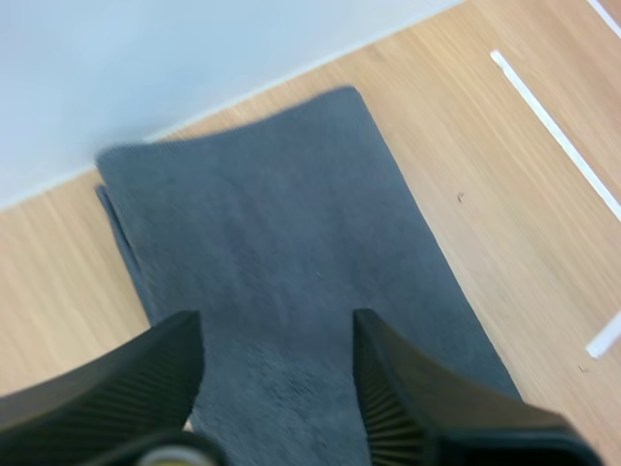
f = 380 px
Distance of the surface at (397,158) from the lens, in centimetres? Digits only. 30.3
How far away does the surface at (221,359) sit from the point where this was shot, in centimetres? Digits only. 23.4
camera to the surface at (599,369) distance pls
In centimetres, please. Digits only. 28.0
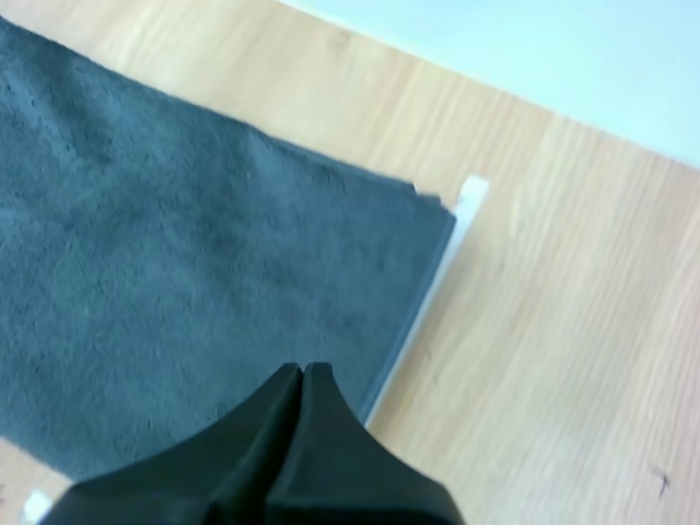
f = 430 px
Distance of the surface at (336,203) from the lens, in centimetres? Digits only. 22.8
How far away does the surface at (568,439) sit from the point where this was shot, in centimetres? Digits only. 19.1
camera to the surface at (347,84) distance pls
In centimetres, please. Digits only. 24.7
